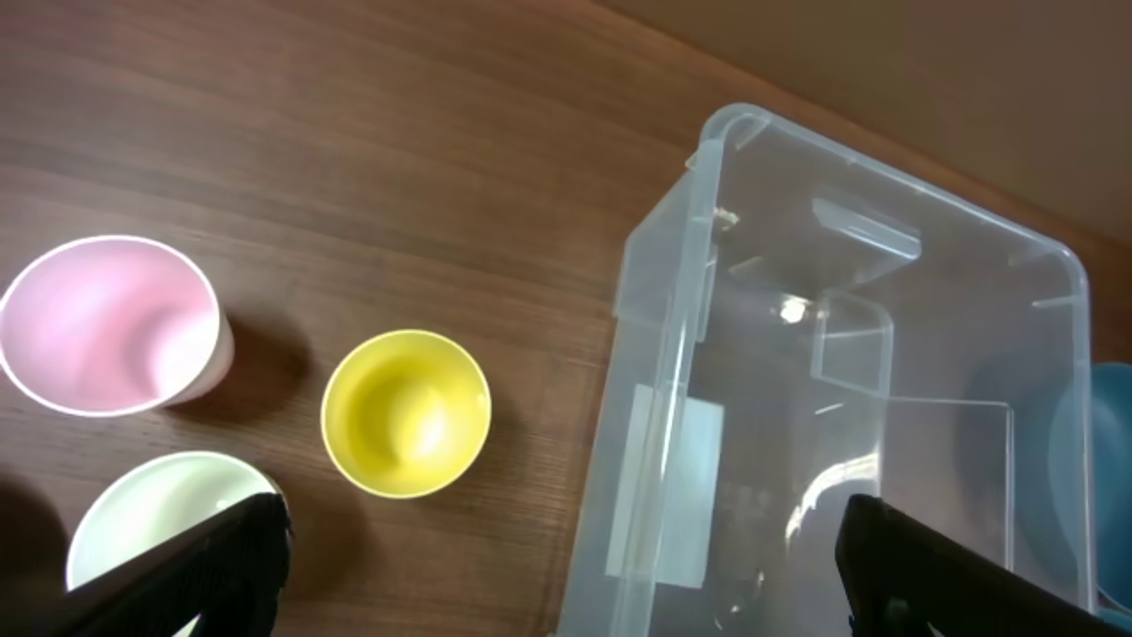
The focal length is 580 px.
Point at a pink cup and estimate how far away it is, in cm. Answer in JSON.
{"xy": [115, 333], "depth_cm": 29.6}
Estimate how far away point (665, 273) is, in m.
0.308
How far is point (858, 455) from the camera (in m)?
0.438
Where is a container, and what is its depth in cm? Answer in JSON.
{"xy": [851, 360], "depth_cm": 45.0}
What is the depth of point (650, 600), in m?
0.232
